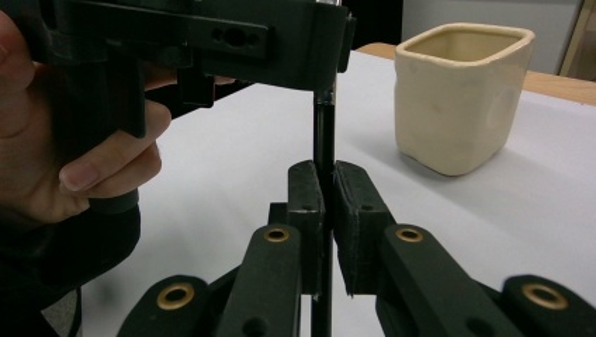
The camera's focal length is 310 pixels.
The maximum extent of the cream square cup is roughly 133 millimetres.
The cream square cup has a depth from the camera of 228 millimetres.
